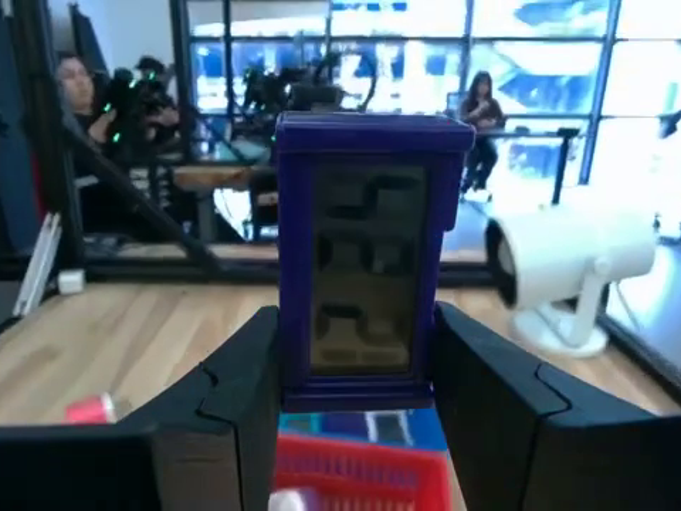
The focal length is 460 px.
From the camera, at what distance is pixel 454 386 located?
0.287ft

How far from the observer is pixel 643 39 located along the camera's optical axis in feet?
13.035

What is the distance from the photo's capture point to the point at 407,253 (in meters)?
0.088

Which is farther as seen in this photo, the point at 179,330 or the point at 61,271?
the point at 61,271

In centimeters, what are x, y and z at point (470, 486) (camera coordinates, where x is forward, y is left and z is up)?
(8.3, -2.3, -4.1)

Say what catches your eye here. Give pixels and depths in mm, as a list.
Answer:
- dark screen [363, 270]: 89 mm

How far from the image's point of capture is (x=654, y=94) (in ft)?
13.376

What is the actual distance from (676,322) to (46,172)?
271.0 centimetres

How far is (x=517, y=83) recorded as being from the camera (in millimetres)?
4209

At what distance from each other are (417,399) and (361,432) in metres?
0.305

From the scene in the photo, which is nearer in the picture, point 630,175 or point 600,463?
point 600,463

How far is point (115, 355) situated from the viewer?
50.2 cm

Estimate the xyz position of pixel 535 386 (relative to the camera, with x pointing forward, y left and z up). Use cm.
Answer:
(6.9, -2.9, -1.9)

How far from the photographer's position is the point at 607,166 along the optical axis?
4.264m

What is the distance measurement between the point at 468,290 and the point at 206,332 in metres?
0.377

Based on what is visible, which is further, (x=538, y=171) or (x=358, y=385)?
(x=538, y=171)

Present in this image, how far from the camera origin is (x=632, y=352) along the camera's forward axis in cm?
51.9

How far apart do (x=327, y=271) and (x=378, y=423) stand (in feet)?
1.086
